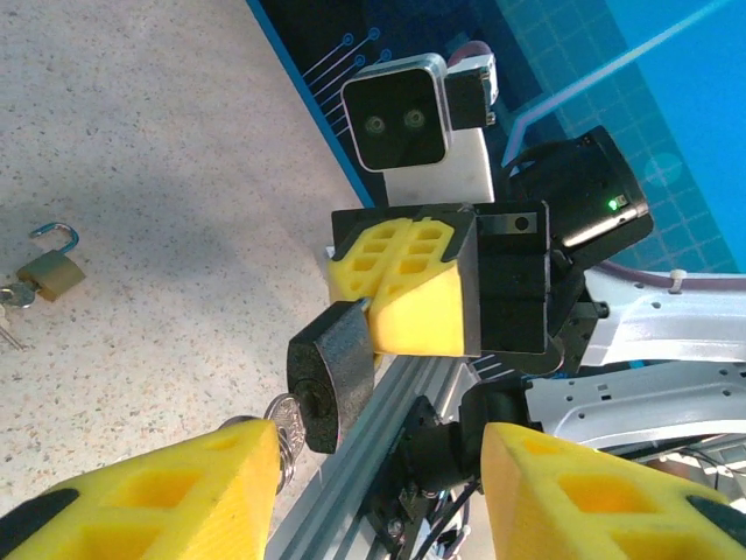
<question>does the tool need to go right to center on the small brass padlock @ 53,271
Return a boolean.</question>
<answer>false</answer>
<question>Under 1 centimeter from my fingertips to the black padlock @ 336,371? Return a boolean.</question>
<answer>false</answer>
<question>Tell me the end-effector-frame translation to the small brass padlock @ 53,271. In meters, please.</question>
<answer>Using the gripper's own axes, the move from the fingertips to the small brass padlock @ 53,271 is 0.190 meters to the left, 0.042 meters down and 0.164 meters forward.</answer>
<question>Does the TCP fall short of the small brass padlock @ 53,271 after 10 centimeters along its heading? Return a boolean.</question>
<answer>true</answer>
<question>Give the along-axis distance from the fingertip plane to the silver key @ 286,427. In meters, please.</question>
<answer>About 0.011 meters along the axis.</answer>
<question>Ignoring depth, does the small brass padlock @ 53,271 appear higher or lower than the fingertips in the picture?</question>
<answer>The small brass padlock @ 53,271 is higher in the picture.</answer>
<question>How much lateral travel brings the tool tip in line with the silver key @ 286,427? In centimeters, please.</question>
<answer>For the silver key @ 286,427: 2.2 centimeters to the left.</answer>
